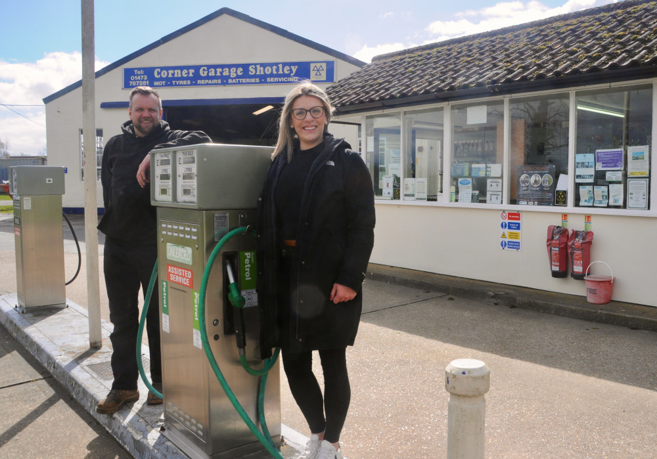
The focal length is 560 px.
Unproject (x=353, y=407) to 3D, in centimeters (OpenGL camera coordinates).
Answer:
(18, -129, -407)

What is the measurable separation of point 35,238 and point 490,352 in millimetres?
5050

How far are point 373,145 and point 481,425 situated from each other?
8420 millimetres

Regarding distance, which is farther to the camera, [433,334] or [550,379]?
[433,334]

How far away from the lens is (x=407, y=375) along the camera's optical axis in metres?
4.70

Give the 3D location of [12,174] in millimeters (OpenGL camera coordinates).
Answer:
(-3610, 630, -6387)

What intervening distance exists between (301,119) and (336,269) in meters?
0.78

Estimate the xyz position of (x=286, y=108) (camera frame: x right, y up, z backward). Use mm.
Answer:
(-214, 625, -2877)

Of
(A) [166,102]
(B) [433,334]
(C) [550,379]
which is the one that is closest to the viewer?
(C) [550,379]

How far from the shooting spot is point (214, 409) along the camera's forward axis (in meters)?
2.86

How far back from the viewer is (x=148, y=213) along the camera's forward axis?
365cm

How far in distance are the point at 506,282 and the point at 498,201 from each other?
45.6 inches

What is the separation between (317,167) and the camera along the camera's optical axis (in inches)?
107

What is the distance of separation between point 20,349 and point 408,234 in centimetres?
583

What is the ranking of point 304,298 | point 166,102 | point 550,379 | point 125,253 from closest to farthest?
point 304,298 < point 125,253 < point 550,379 < point 166,102

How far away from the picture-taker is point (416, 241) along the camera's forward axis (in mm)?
9102

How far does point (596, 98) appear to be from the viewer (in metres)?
7.09

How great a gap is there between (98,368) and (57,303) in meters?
2.38

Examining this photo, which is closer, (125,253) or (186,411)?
(186,411)

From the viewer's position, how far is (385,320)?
6516 millimetres

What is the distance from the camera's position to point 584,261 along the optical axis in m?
6.91

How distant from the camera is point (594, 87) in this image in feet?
22.9

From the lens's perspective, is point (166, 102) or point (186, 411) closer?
point (186, 411)
